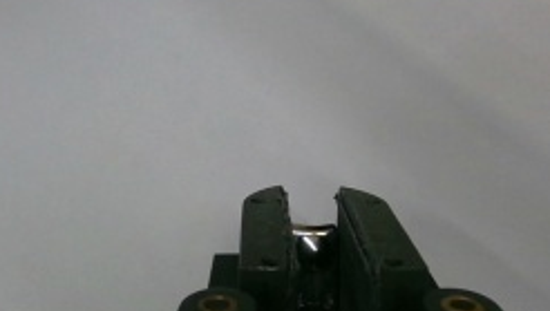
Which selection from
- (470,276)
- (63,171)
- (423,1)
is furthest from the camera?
(423,1)

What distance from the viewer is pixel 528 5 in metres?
0.156

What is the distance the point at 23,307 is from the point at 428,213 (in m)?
0.104

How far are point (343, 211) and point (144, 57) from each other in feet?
0.302

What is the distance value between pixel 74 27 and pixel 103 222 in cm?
7.2

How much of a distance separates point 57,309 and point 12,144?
54 mm

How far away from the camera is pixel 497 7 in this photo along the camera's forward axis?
15.6 cm

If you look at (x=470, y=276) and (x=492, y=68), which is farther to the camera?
(x=492, y=68)

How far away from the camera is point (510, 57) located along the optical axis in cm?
14.6

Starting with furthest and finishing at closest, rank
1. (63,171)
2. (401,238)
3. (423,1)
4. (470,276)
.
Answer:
(423,1), (63,171), (470,276), (401,238)

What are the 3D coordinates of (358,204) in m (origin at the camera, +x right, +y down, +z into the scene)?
(0.016, 0.010, 0.092)

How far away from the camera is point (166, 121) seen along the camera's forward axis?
14.2 cm

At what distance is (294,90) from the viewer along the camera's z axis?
145mm

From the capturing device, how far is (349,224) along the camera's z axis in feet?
0.285

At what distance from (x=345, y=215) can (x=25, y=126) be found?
10.4 cm

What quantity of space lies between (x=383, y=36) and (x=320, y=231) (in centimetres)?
8.4

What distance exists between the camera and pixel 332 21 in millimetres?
157

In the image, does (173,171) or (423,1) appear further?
(423,1)

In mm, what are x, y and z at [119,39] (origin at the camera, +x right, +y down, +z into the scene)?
(-50, -37, 159)

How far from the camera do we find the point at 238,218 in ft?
0.411

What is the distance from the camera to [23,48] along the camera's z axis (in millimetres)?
159

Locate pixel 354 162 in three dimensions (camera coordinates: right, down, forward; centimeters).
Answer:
(2.1, 0.2, 13.2)

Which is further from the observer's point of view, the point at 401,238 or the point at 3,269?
the point at 3,269
